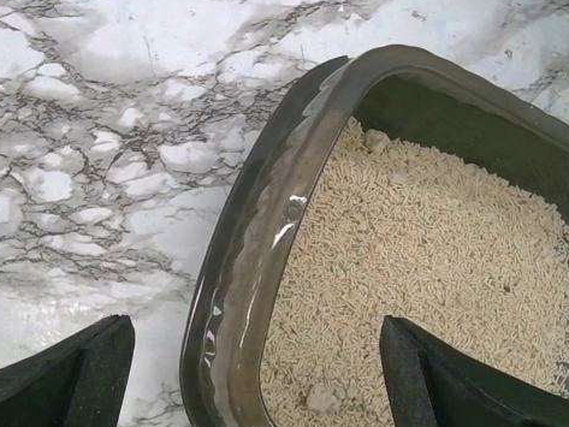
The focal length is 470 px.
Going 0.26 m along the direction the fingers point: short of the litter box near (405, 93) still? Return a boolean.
False

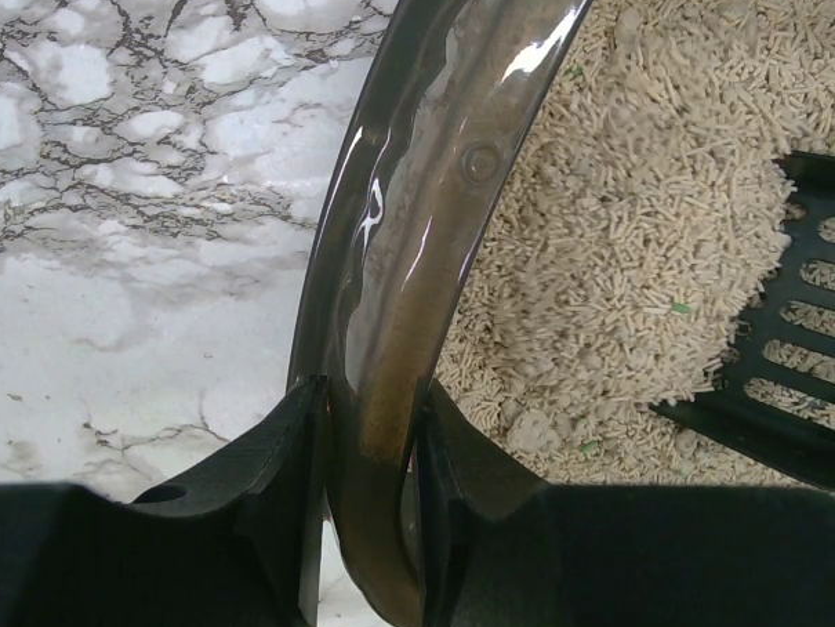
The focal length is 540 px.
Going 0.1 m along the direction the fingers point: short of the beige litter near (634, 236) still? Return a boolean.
False

